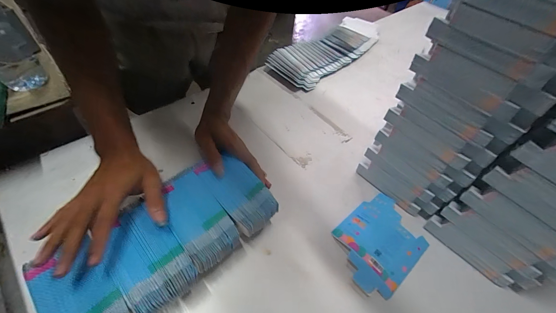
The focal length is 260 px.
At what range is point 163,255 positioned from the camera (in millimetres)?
329

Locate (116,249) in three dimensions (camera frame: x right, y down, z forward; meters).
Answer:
(-0.202, 0.117, 0.326)

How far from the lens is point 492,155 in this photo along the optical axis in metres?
0.330

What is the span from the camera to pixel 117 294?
29.6 centimetres

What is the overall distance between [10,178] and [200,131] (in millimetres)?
324

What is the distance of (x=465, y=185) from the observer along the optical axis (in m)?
0.374

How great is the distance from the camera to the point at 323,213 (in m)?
0.460

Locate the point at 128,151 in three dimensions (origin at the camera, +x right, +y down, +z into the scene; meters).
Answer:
(-0.209, -0.007, 0.365)

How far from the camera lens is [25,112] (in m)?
0.428

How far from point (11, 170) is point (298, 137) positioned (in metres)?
0.519

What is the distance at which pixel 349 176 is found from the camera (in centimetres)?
51.7

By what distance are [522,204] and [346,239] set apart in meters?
0.224

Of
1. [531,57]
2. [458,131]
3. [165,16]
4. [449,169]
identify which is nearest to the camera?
[531,57]

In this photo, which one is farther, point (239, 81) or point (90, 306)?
point (239, 81)

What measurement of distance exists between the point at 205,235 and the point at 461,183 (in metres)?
0.370

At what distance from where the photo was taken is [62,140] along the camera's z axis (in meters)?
0.501

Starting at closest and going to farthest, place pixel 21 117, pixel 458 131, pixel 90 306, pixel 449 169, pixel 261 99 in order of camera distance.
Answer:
pixel 90 306 → pixel 458 131 → pixel 449 169 → pixel 21 117 → pixel 261 99

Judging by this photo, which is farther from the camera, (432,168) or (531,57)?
(432,168)

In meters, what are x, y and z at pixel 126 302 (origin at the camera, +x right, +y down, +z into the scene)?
(-0.170, 0.164, 0.293)

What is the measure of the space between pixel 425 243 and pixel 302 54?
21.89 inches

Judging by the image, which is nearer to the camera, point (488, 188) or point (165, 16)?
point (488, 188)

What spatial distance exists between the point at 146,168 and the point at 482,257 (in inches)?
20.01

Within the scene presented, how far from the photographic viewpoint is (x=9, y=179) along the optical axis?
434 mm
